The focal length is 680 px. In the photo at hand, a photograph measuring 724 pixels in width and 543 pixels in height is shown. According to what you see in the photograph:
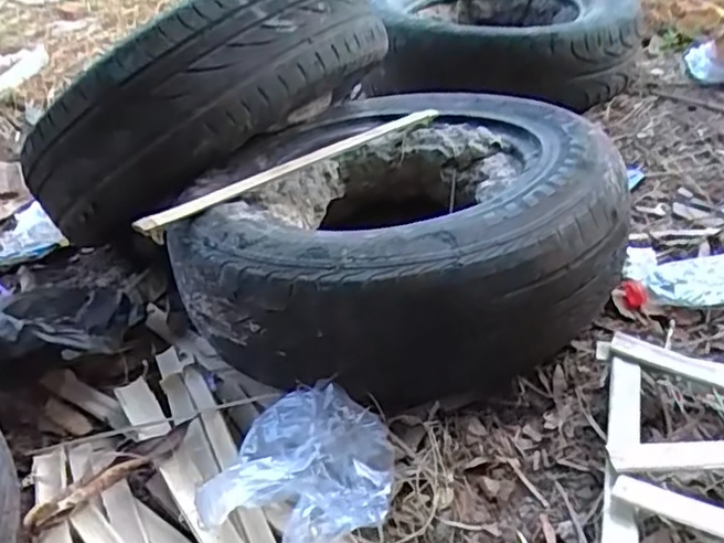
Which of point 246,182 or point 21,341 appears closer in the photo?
point 21,341

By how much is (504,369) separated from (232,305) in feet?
0.995

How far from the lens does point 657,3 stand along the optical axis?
2.008 metres

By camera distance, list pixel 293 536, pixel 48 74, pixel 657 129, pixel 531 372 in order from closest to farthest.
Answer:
pixel 293 536, pixel 531 372, pixel 657 129, pixel 48 74

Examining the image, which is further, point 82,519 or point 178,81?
point 178,81

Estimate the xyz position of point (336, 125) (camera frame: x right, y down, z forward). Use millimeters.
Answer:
(-41, -231, 1070)

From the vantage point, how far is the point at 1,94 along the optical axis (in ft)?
6.011

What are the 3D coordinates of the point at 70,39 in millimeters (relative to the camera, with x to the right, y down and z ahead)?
(-884, -703, 2050)

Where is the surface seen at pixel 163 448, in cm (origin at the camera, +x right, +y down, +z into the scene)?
(-20.7, 18.5, 70.7)

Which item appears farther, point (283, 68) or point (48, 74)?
point (48, 74)

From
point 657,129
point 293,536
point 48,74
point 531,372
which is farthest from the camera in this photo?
point 48,74

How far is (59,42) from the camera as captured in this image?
214.0 cm

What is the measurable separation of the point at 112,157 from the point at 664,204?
825mm

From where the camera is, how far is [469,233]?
27.18 inches

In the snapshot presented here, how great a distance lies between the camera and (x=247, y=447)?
0.666 meters

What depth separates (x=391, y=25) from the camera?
149.8 cm

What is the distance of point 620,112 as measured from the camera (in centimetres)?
137.3

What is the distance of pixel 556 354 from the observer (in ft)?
2.571

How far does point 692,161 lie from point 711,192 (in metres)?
0.105

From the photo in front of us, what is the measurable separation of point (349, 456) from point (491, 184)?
1.392 feet

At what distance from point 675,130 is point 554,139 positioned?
54.9 cm

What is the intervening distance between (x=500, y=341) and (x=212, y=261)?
32.2 centimetres

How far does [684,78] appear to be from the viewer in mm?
1542
